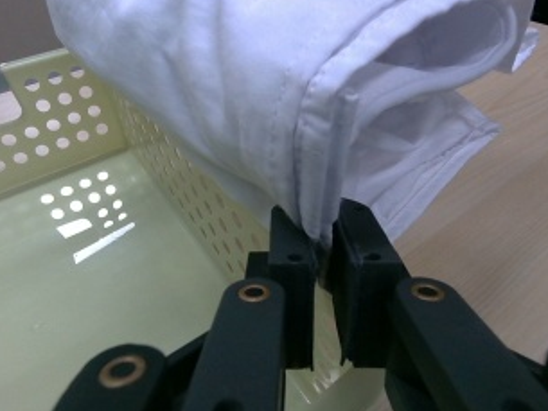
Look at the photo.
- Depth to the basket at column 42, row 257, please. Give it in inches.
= 9.7
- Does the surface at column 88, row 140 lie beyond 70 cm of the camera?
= No
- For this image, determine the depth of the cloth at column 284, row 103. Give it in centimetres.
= 7.9
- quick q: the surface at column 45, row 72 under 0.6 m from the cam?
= Yes
